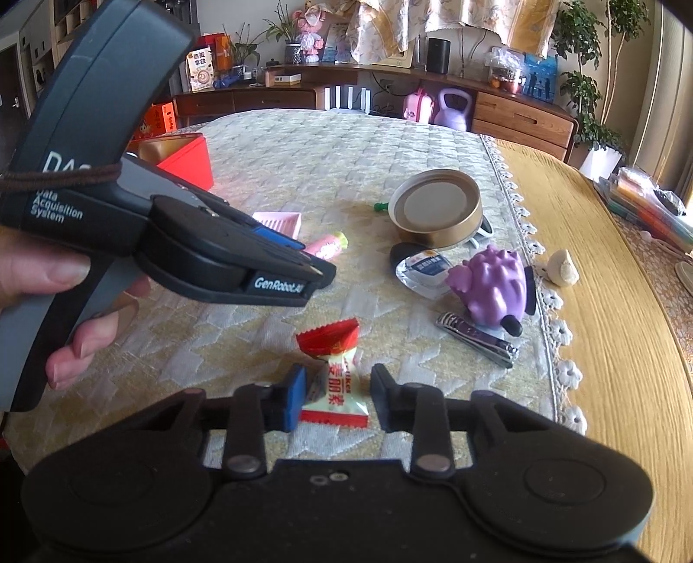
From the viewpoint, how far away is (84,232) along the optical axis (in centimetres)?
7.0

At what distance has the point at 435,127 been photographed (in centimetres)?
51.2

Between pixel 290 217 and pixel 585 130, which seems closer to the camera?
pixel 290 217

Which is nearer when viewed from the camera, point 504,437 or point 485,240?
point 504,437

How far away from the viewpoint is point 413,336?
19.2 cm

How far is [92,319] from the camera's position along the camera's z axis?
0.115 metres

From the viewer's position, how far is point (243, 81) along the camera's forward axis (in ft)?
5.674

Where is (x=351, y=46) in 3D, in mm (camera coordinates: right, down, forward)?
(64, -1385, 1406)

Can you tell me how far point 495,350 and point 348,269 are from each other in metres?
0.118

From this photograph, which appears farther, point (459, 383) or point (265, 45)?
point (265, 45)

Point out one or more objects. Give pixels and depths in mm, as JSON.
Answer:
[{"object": "black cylinder speaker", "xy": [436, 55], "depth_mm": 1328}, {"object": "long low wooden sideboard", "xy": [511, 108], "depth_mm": 1173}]

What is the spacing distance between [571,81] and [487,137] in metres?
1.344

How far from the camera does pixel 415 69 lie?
56.05 inches

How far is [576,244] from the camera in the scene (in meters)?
0.276

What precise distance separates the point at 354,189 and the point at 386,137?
192 millimetres

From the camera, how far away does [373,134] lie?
0.460 m

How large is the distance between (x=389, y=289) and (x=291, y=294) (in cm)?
10.9

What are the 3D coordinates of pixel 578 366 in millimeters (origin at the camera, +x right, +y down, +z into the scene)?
(163, 48, 172)
